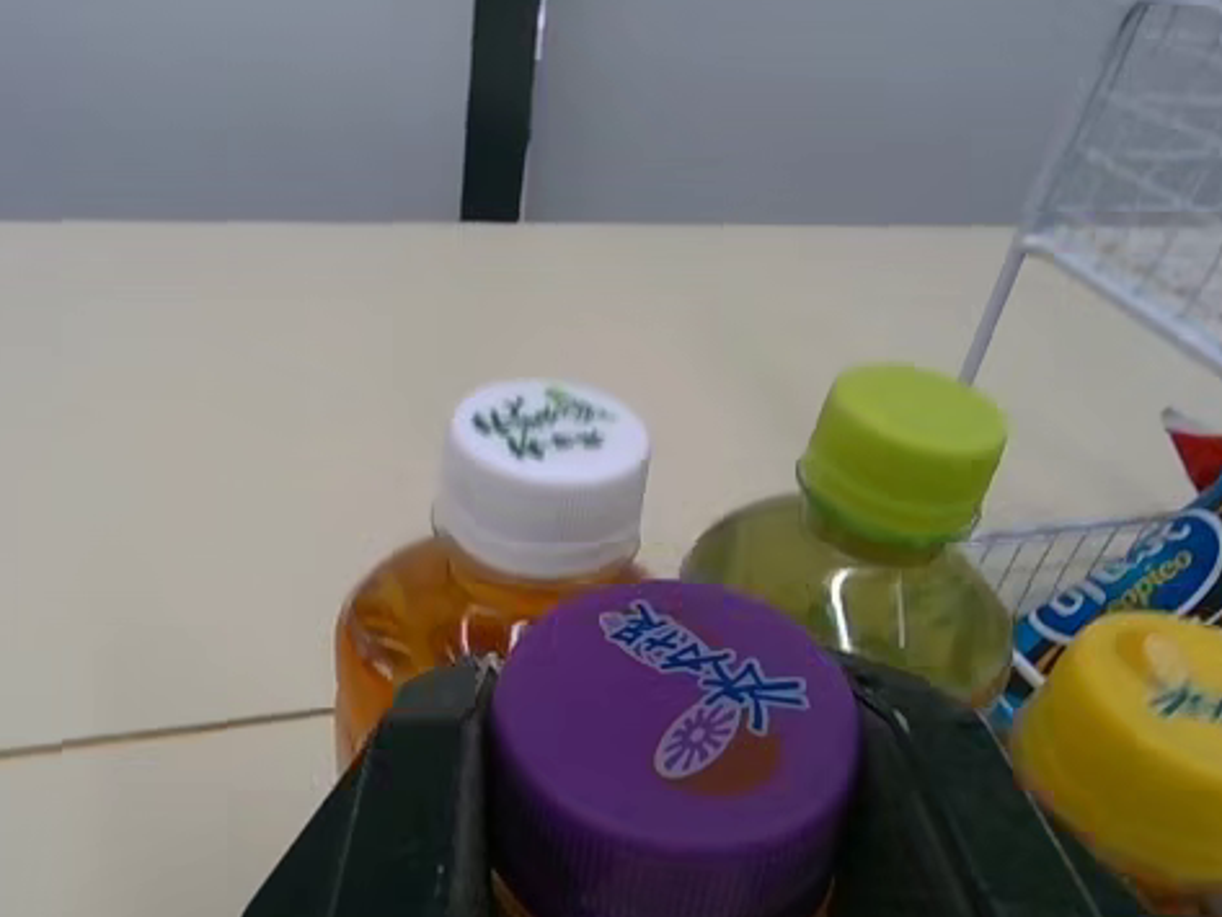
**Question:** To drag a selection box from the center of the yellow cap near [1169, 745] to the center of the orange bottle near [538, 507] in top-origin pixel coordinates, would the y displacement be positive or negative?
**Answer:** negative

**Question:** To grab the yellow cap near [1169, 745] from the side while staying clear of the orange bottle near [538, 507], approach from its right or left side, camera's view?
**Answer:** right

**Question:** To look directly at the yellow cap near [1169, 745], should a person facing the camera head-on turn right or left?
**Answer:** left

